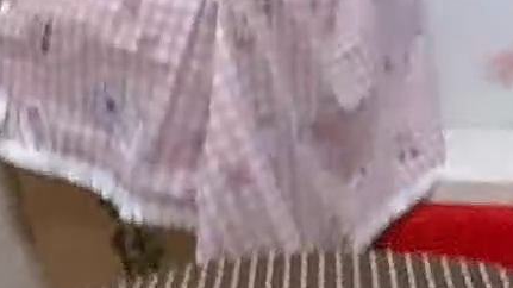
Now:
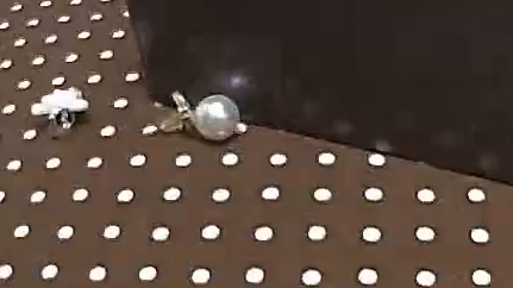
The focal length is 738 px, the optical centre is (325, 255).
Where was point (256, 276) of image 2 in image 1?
out of view
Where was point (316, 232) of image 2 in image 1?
out of view
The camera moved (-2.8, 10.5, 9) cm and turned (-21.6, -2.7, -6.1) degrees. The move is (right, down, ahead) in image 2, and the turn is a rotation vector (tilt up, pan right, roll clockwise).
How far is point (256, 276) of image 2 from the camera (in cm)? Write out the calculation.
Match in image 1: out of view, so can't triangulate
Estimated depth ≈ 15.7 cm
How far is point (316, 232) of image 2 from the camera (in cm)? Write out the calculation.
Match in image 1: out of view, so can't triangulate
Estimated depth ≈ 16.4 cm
